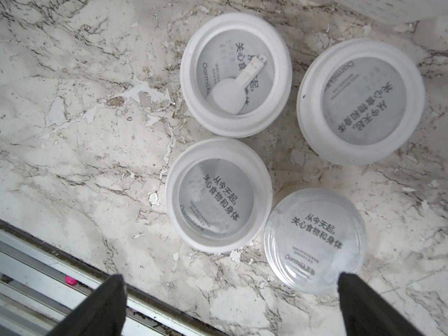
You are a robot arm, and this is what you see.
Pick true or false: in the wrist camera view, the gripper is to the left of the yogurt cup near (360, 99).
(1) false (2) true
2
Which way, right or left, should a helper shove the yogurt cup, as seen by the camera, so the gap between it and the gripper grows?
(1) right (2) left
1
